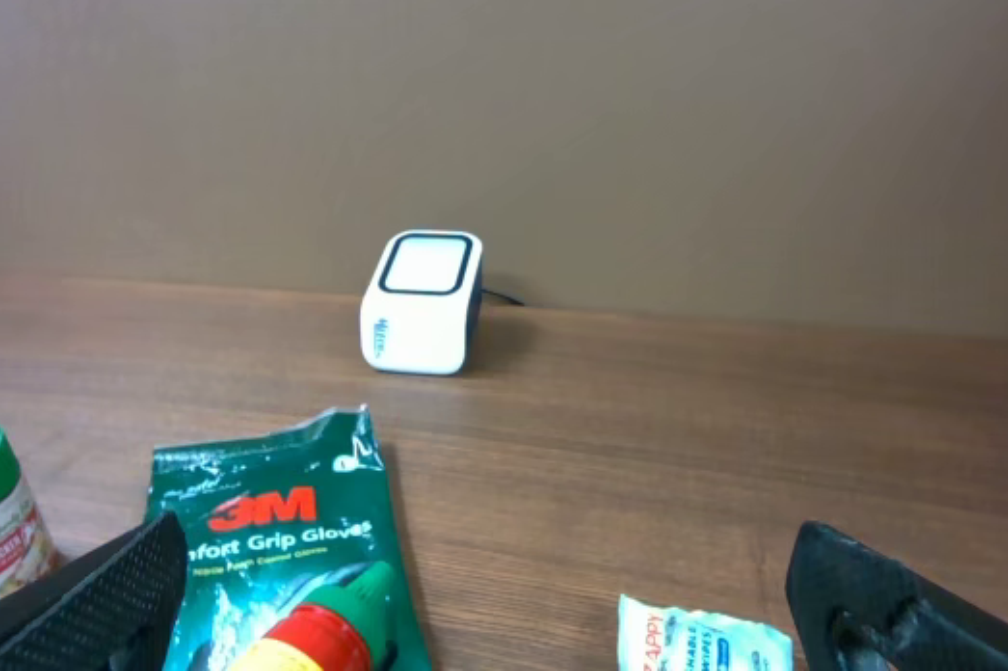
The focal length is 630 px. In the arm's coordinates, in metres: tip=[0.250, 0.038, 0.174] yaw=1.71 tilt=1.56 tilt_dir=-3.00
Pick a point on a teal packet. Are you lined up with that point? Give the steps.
Teal packet: pixel (276, 498)
Spot straight below the gripper: below the image
Offset right in the image ≈ -0.126 m
Offset up in the image ≈ 0.210 m
Image right, in the arm's axes = (cos(yaw), sin(yaw)) = (cos(1.71), sin(1.71)) = (-0.139, 0.990)
Image up, in the arm's axes = (-sin(yaw), cos(yaw)) = (-0.990, -0.139)
Move = offset right × image right + offset up × image up = -0.126 × (-0.139, 0.990) + 0.210 × (-0.990, -0.139) = (-0.190, -0.154) m
Goal = tip + move = (0.250, 0.038) + (-0.190, -0.154) = (0.060, -0.116) m
Length of the move = √((-0.190)² + (-0.154)²) = 0.245 m
Lined up (within 0.02 m)? 0.245 ≥ 0.02, so no
